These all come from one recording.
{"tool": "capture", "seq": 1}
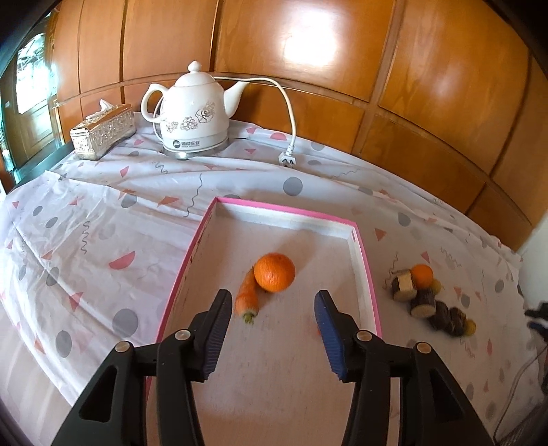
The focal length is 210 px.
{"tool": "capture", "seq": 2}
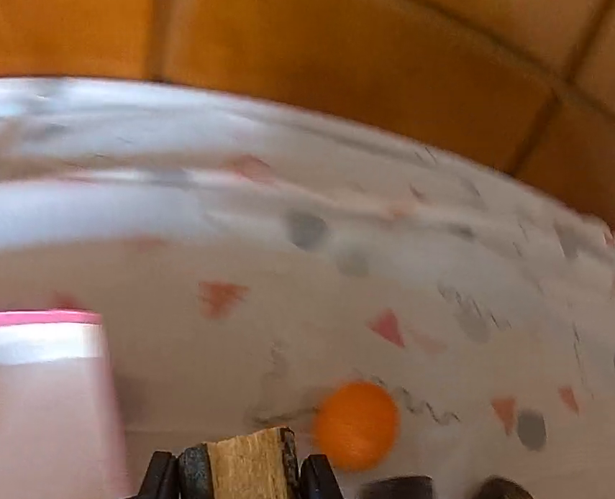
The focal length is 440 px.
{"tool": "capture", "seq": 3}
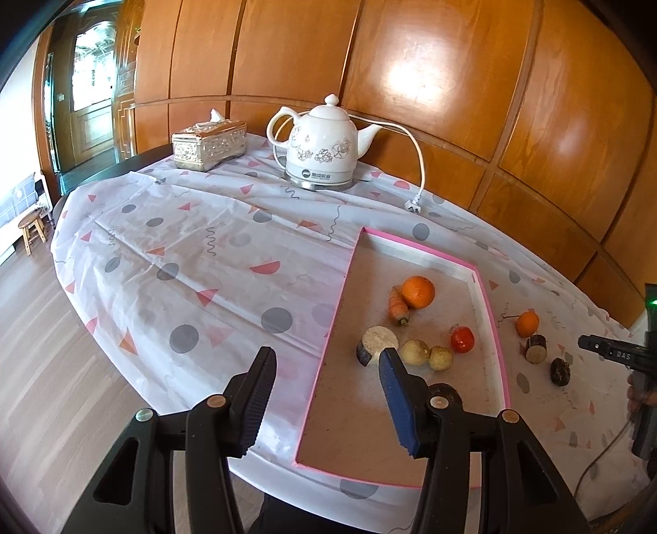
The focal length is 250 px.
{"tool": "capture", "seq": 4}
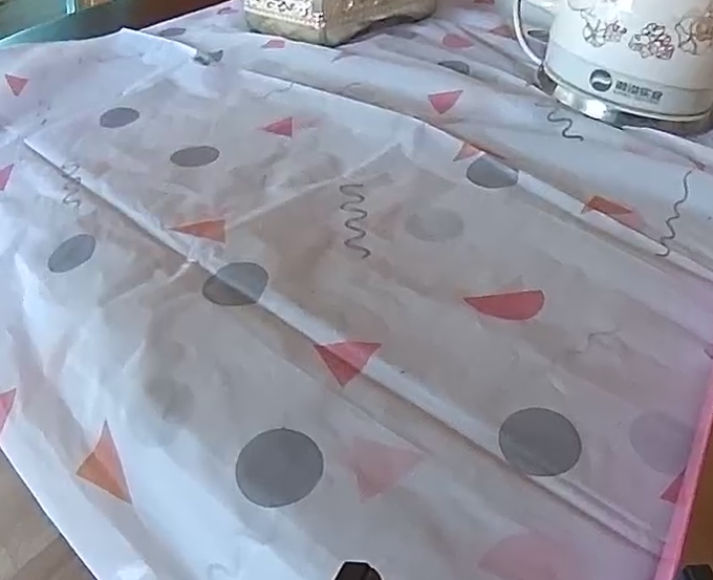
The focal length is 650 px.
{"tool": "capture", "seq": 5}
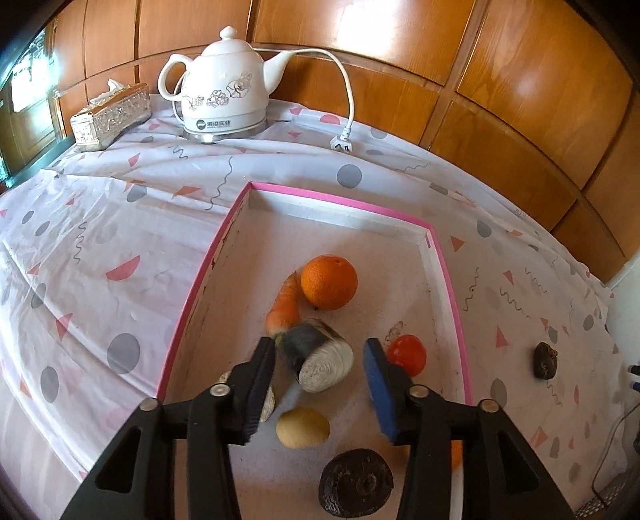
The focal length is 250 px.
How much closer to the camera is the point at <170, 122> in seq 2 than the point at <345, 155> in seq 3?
11.5cm

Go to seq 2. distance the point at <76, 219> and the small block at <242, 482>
19.4cm

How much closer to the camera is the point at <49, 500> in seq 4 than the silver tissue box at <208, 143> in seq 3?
22.3cm

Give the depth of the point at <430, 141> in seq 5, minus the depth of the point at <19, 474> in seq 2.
24.9cm

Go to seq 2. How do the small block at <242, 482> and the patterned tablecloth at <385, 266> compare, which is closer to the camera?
The small block

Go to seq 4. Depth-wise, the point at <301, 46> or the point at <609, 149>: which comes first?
The point at <609, 149>

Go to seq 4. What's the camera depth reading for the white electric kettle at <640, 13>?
41.0cm

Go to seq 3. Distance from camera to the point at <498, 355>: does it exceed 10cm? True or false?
True

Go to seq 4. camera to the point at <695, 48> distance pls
41.1cm

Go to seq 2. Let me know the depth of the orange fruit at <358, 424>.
17.6cm

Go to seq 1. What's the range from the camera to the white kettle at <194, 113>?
31.7cm

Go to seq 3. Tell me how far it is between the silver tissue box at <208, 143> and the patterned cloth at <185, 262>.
35.7cm

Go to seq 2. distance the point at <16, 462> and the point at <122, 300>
10.2cm

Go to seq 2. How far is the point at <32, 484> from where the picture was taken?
12.7cm

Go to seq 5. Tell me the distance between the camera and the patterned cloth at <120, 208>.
20.9cm

